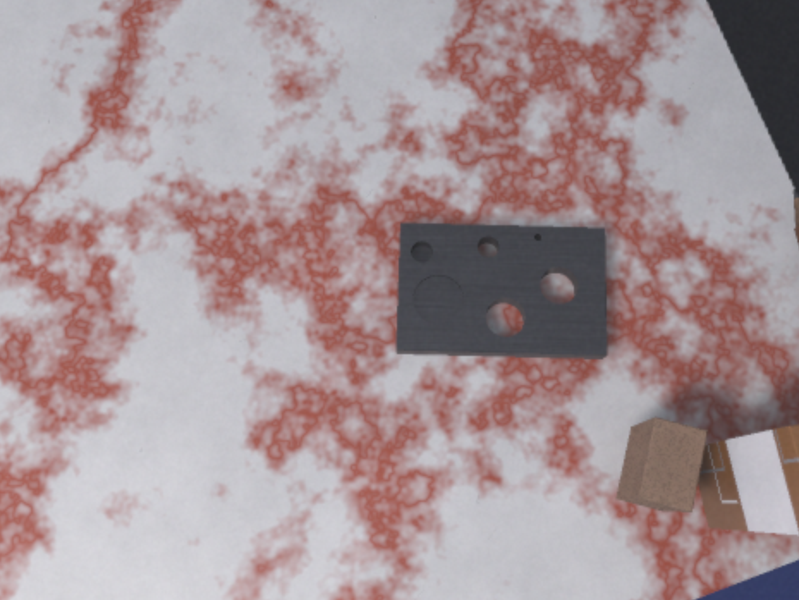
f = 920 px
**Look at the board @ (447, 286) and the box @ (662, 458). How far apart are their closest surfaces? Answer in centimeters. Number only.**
5

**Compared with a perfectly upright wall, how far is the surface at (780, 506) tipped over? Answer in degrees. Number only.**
0

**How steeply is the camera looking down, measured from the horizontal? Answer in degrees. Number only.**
77

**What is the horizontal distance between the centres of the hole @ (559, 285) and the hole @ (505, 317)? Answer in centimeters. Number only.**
4

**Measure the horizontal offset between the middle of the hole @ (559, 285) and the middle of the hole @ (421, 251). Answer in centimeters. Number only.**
9

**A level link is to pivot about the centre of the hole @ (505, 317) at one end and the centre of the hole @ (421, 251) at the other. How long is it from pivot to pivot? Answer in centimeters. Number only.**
7

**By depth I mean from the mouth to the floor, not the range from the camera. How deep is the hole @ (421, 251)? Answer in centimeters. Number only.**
1

